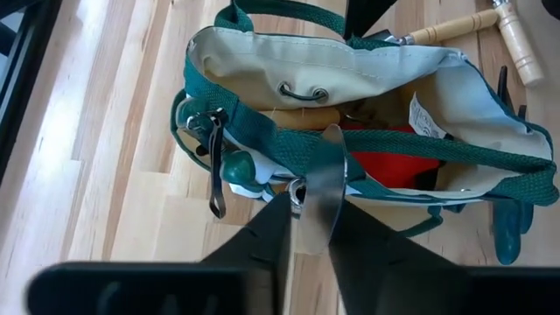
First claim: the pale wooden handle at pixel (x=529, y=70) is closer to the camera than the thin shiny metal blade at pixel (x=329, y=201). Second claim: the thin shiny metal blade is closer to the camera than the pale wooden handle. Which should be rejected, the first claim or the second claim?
The first claim
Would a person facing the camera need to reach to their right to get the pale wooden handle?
No
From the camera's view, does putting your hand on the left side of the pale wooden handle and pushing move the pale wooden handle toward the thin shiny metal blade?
No
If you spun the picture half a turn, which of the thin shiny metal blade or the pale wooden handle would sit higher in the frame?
The thin shiny metal blade
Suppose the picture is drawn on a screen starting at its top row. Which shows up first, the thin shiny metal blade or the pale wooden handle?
The pale wooden handle
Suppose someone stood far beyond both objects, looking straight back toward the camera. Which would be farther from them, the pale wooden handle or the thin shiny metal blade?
The thin shiny metal blade
